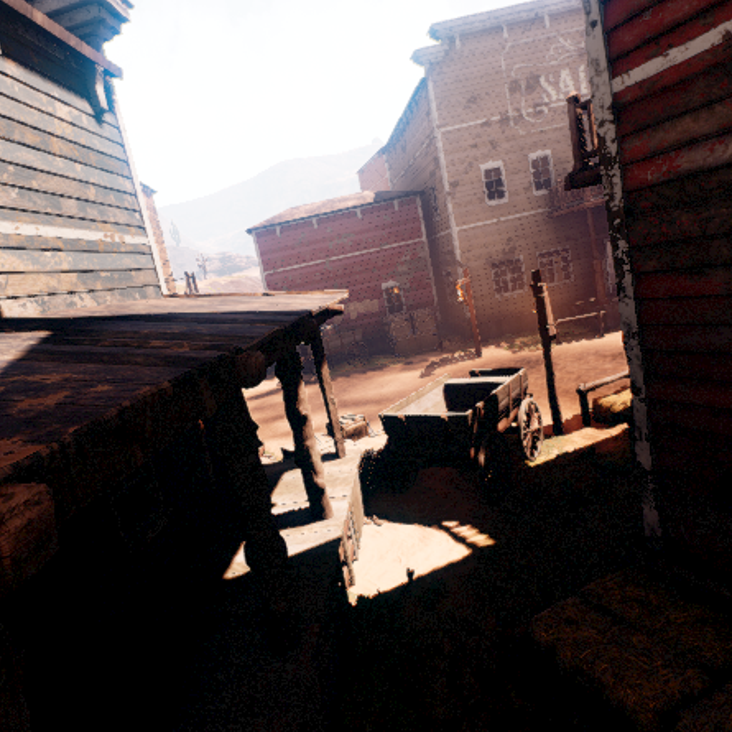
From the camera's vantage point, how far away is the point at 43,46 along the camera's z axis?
5.27 meters

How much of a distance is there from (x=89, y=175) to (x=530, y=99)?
2099 cm

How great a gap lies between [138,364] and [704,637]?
14.2 ft

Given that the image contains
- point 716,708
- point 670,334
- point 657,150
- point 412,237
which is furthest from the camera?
point 412,237

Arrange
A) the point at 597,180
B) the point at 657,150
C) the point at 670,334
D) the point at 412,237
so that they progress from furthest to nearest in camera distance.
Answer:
the point at 412,237, the point at 597,180, the point at 670,334, the point at 657,150

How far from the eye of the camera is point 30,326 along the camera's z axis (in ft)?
12.1

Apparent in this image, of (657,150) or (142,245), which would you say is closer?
(657,150)

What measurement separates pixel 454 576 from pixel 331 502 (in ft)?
6.13

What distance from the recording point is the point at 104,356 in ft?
8.46

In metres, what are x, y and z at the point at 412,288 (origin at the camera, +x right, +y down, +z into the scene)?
(2.13, -3.73, 25.79)

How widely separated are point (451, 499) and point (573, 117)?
20.7 feet

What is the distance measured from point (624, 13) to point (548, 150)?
20.3m

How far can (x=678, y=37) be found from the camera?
3.82 m

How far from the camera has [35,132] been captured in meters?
4.94

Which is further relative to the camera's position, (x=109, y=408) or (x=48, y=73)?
(x=48, y=73)

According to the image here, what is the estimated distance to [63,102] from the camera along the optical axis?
5.50 meters

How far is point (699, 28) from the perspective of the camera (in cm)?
370

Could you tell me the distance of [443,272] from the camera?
2559cm

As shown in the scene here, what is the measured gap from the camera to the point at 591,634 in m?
4.27

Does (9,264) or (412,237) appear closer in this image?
(9,264)

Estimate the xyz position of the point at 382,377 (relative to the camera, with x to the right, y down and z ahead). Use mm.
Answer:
(566, 453, 20473)

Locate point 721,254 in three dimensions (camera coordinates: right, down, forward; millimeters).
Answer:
(2462, -780, 3937)

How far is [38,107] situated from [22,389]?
15.2 ft
